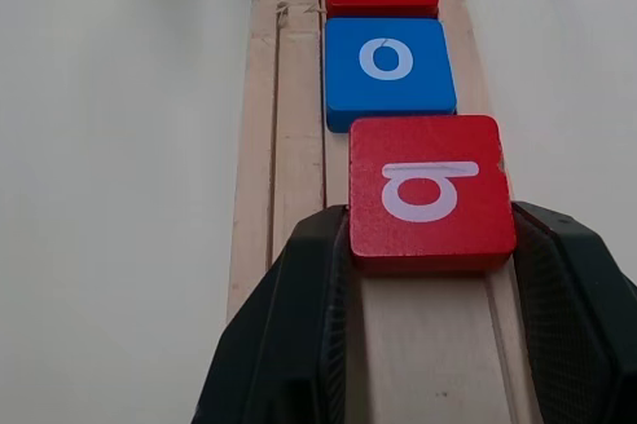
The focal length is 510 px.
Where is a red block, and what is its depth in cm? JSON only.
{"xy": [429, 185], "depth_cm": 9.4}
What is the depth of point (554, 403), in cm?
7.7
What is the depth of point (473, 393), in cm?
8.7
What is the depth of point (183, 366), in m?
0.097
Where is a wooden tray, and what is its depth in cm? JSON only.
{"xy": [443, 409], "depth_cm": 8.6}
